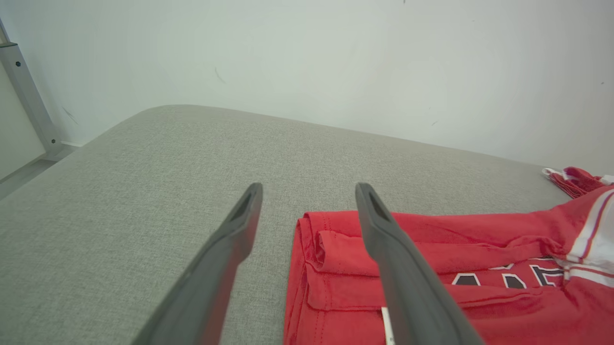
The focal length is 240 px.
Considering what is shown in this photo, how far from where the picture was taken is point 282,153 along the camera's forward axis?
1.021 ft

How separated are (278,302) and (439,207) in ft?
0.678

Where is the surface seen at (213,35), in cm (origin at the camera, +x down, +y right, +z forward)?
(-29.1, -20.3, 50.8)

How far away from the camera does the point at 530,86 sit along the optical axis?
0.537m

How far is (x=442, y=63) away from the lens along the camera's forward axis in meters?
0.521

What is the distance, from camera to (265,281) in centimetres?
17.4

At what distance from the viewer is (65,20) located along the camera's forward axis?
0.497 meters

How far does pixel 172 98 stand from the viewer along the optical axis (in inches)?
23.12

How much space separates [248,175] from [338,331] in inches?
6.83

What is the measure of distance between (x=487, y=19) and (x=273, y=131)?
519 millimetres

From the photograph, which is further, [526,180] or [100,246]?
[526,180]

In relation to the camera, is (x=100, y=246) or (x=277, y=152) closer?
(x=100, y=246)

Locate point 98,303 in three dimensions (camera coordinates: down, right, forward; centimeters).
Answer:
(9.3, -13.9, 14.9)

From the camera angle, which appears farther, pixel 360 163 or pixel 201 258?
pixel 360 163

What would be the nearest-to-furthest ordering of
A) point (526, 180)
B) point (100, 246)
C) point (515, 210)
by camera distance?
point (100, 246)
point (515, 210)
point (526, 180)

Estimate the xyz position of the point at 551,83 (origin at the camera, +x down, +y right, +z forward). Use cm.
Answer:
(-20.2, 60.1, 53.0)

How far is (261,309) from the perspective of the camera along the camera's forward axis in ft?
0.525

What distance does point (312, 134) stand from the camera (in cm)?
37.6

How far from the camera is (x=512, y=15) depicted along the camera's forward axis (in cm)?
46.2

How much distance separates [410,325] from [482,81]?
0.671 metres

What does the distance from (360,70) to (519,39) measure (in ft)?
1.170

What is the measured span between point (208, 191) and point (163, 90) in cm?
47.7

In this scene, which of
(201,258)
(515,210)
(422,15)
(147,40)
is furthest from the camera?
(147,40)
